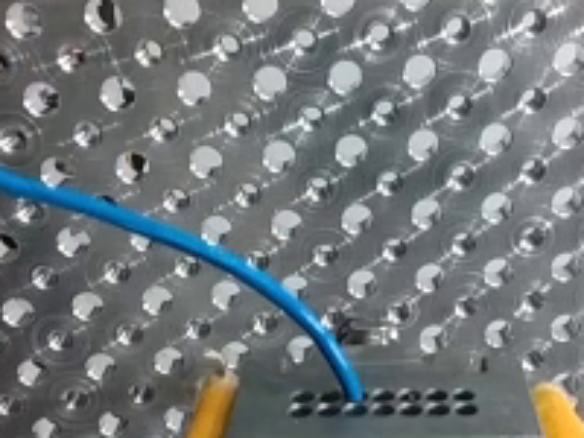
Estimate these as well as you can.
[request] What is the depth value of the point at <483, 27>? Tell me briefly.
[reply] Approximately 9.1 inches.
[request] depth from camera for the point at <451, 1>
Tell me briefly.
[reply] About 9.0 inches.
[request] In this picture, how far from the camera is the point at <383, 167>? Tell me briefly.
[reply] I'd say 9.6 inches.
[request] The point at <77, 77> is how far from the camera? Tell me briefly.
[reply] 9.5 inches, roughly.
